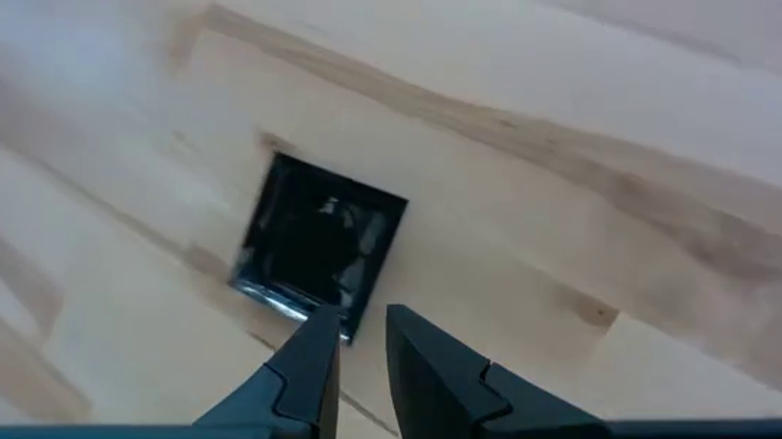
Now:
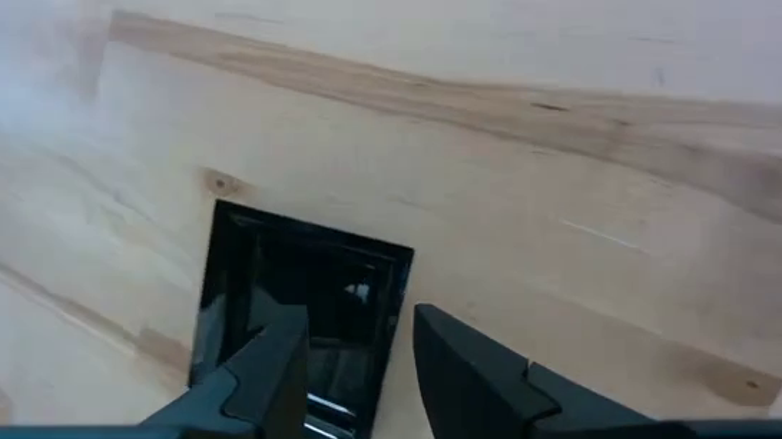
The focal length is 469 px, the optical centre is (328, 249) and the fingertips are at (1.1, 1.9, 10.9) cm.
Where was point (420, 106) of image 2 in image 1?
[425, 111]
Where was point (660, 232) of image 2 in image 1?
[564, 213]
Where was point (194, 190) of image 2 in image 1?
[251, 145]
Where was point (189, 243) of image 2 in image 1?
[241, 183]
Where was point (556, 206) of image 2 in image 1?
[503, 189]
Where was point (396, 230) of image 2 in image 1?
[398, 187]
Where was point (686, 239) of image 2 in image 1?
[579, 219]
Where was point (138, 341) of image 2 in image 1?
[185, 255]
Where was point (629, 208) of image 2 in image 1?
[548, 196]
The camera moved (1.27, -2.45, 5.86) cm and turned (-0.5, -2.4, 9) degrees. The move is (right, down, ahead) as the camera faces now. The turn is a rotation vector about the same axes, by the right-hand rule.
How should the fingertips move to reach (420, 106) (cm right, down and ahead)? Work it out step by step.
Same point in image 1: (425, 111)
Lens distortion: small
With the camera's turn undone = (425, 111) rotated by (0.5, 2.4, -9) degrees = (422, 90)
Disparity in y = 90 - 106 = -16 px
Pixels from centre = 90 - 249 = -159 px
Depth = (focal length · move down - pixels from centre · move ahead) / disparity = (469 · (-2.45) - (-159) · 5.86) / (-16) = (-1149.05 - (-931.74)) / (-16) = -217.31 / (-16) = 13.6 cm
Right of the camera = (x - centre x) · depth / focal length = (420 - 328) · 13.6 / 469 = 2.7 cm
Down from the camera = (y - centre y) · depth / focal length = (106 - 249) · 13.6 / 469 = -4.1 cm
Offset = (right, down, depth) - fingertips = (2.7, -4.1, 13.6) - (1.1, 1.9, 10.9) = (1.6, -6.0, 2.7) cm
Between the fingers? no
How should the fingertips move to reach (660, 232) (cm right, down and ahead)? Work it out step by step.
Same point in image 1: (564, 213)
Lens distortion: small
With the camera's turn undone = (564, 213) rotated by (0.5, 2.4, -9) degrees = (580, 169)
Disparity in x = 580 - 660 = -80 px
Pixels from centre = 580 - 328 = 252 px
Depth = (focal length · move right - pixels from centre · move ahead) / disparity = (469 · 1.27 - 252 · 5.86) / (-80) = (595.63 - 1476.72) / (-80) = -881.09 / (-80) = 11.0 cm
Right of the camera = (x - centre x) · depth / focal length = (660 - 328) · 11.0 / 469 = 7.8 cm
Down from the camera = (y - centre y) · depth / focal length = (232 - 249) · 11.0 / 469 = -0.4 cm
Offset = (right, down, depth) - fingertips = (7.8, -0.4, 11.0) - (1.1, 1.9, 10.9) = (6.7, -2.3, 0.1) cm
Between the fingers? no
